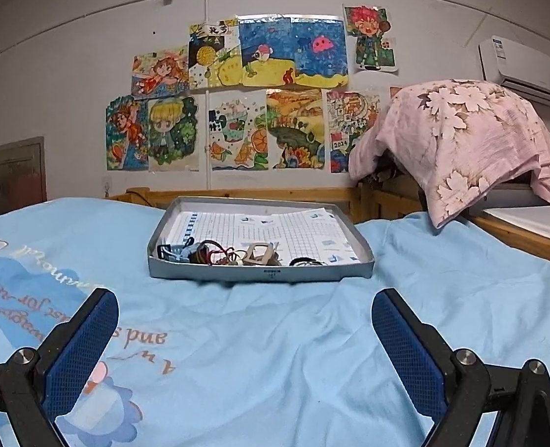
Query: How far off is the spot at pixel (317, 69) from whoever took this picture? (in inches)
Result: Maybe 48.8 in.
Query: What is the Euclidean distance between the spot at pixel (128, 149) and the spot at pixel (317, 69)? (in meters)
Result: I'd say 0.973 m.
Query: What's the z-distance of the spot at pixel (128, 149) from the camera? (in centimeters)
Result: Close to 131.8 cm.
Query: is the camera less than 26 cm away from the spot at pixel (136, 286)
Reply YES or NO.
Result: NO
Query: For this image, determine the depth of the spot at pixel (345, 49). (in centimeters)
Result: Depth: 121.4 cm.
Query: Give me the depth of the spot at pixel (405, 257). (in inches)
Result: 17.6 in or so.
